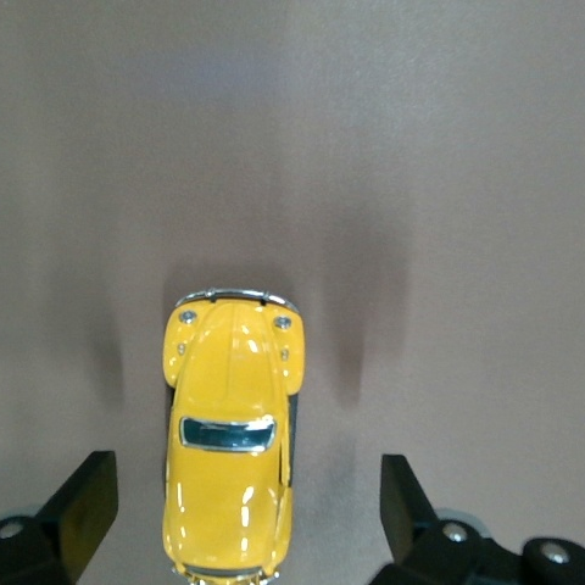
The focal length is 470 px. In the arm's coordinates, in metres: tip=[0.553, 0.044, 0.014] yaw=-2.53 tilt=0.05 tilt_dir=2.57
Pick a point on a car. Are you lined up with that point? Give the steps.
Car: at (229, 432)
Where the gripper would land: (253, 466)
Error right in the image ≈ -0.006 m
Error up in the image ≈ 0.023 m
Image right, in the arm's axes = (cos(yaw), sin(yaw)) = (cos(-2.53), sin(-2.53)) = (-0.819, -0.574)
Image up, in the arm's axes = (-sin(yaw), cos(yaw)) = (0.574, -0.819)
Move = error right · image right + error up · image up = -0.006 · (-0.819, -0.574) + 0.023 · (0.574, -0.819) = (0.018, -0.015) m
Goal = tip + move = (0.553, 0.044) + (0.018, -0.015) = (0.571, 0.029) m
Distance to move = √(0.018² + (-0.015)²) = 0.023 m
Lined up (within 0.02 m)? 0.023 ≥ 0.02, so no
